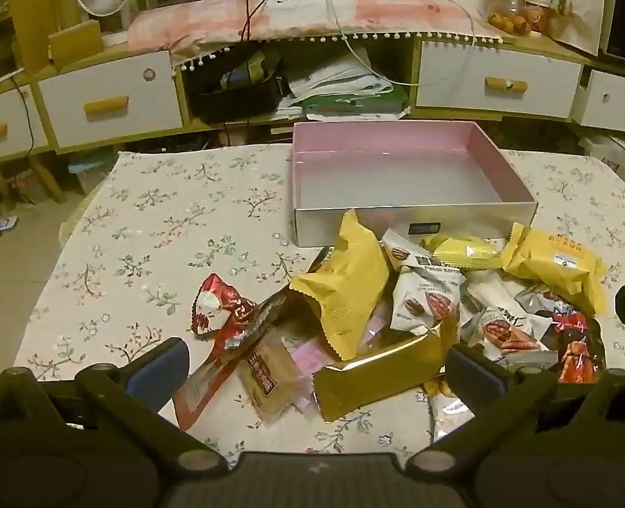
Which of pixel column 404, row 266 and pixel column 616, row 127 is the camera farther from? Pixel column 616, row 127.
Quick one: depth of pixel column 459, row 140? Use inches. 20.3 inches.
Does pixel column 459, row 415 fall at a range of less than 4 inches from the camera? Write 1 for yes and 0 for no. 0
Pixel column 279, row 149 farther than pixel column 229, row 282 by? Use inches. 7.1 inches.
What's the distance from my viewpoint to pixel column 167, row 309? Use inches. 12.8 inches.
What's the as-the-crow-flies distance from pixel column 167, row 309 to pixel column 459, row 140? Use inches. 17.0 inches.
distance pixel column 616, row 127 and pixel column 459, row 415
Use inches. 43.1 inches.
